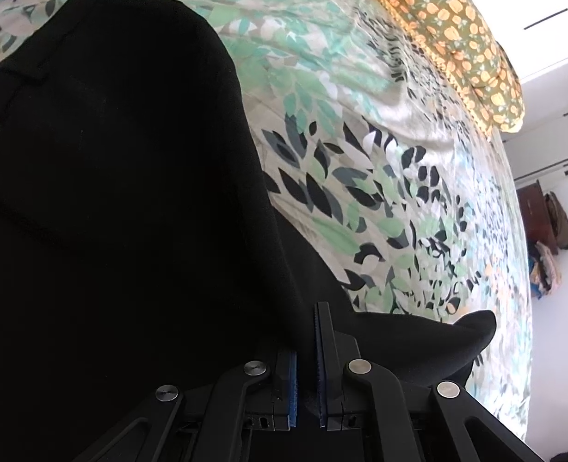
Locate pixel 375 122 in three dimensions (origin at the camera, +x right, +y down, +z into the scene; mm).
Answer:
(134, -163, 390)

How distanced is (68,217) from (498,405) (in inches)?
29.97

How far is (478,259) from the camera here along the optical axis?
483 millimetres

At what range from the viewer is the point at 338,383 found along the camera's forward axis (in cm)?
6.9

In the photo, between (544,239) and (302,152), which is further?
(544,239)

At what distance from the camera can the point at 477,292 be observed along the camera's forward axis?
1.452 ft

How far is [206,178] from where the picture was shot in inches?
6.11

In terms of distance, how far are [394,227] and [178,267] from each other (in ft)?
0.92

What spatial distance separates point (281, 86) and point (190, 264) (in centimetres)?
23.9

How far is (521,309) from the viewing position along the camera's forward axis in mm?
639

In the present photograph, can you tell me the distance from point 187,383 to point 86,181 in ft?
0.40

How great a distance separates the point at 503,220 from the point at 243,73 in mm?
841

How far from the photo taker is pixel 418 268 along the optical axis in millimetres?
349

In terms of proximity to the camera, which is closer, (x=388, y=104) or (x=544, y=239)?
(x=388, y=104)

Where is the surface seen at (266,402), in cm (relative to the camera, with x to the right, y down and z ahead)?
(-0.5, 4.4, 6.5)

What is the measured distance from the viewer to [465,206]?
1.658 feet

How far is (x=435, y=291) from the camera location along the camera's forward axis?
35.5 centimetres

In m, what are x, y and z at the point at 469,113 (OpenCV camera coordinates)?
(0.666, -0.436, 0.817)

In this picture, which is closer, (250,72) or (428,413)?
(428,413)

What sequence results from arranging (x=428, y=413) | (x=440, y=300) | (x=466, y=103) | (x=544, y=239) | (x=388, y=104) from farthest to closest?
(x=544, y=239) > (x=466, y=103) > (x=388, y=104) > (x=440, y=300) > (x=428, y=413)

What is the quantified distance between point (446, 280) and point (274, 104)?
34.8 centimetres

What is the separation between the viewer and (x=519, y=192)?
170.6 centimetres

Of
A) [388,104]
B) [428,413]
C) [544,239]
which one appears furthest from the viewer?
[544,239]
